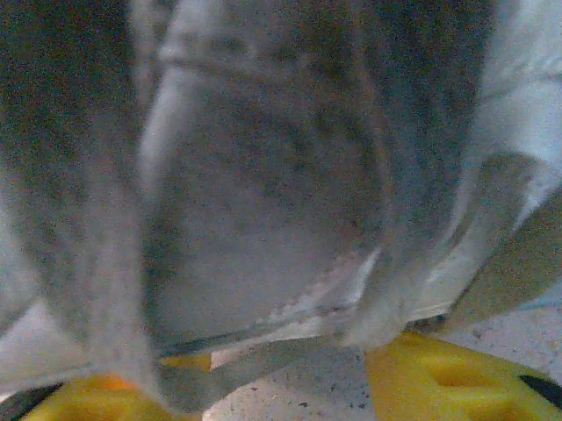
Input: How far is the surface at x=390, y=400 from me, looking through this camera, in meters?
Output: 0.074
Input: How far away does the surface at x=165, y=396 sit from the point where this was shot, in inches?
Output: 2.5
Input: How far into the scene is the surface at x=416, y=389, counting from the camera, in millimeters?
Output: 60
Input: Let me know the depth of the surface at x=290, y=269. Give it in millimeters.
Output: 55
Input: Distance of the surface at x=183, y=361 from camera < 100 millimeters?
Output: Yes.
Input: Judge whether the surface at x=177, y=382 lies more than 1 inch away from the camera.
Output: Yes.
